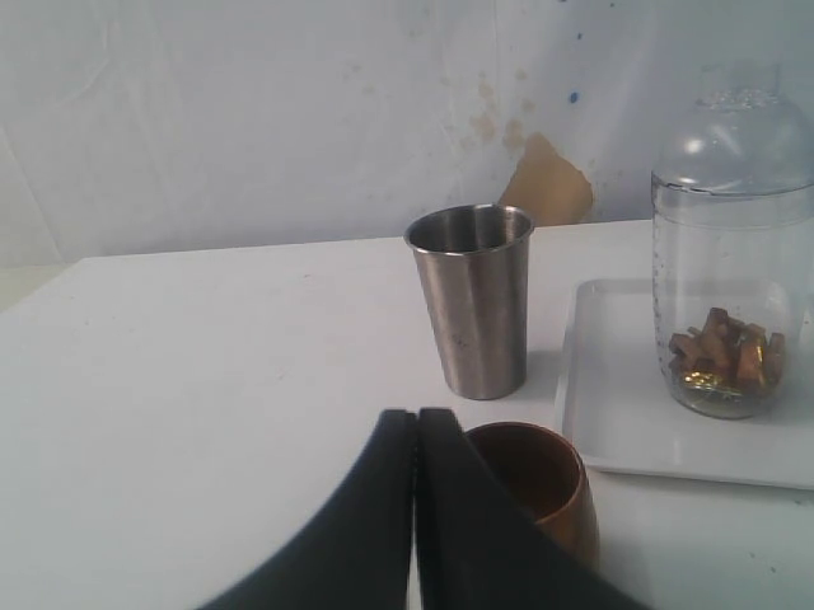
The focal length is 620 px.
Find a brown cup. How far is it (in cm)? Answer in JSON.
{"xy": [541, 488], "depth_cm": 29.3}
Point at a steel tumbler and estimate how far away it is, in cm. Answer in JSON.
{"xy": [473, 306], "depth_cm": 38.5}
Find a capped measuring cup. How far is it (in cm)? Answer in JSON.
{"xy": [728, 291], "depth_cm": 34.4}
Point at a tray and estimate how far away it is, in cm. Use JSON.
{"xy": [608, 406], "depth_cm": 40.9}
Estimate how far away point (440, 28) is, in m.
0.68
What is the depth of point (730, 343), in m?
0.36
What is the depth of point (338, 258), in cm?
70.6
